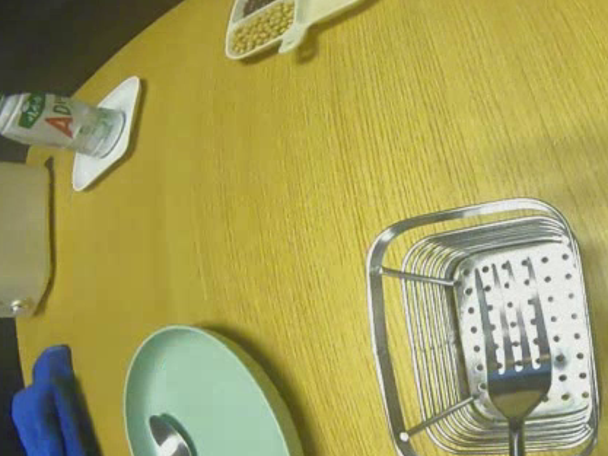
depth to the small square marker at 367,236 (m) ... Small square marker not found
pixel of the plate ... 239,394
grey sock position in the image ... Not in the image
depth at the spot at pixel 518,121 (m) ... 0.27
